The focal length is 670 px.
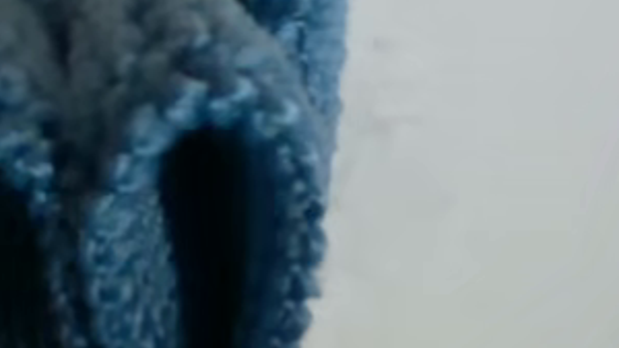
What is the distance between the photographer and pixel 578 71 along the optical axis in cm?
32.2

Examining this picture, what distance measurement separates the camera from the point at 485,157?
0.336 metres

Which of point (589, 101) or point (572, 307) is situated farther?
point (572, 307)

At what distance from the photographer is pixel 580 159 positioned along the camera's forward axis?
0.345 m

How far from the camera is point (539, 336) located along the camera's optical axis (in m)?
0.398

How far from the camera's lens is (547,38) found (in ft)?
1.021

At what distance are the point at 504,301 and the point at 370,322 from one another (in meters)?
0.070

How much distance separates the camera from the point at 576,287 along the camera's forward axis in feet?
1.260

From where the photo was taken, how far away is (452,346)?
0.391 m

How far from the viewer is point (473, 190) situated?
0.344m

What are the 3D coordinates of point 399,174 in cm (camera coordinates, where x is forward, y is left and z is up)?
(33.3, -4.0, 0.1)

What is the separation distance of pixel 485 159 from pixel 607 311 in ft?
0.403

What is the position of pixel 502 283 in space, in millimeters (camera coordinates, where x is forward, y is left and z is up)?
(375, -96, -55)

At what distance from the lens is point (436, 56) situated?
0.307 metres

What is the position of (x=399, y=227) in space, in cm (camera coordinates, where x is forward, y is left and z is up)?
(34.7, -4.2, -2.5)

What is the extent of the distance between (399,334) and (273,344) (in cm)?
32.3

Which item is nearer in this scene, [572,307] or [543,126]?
[543,126]

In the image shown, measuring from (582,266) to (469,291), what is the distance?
5.8cm

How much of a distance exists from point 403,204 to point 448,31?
87 mm

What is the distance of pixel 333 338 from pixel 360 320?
1.8 cm
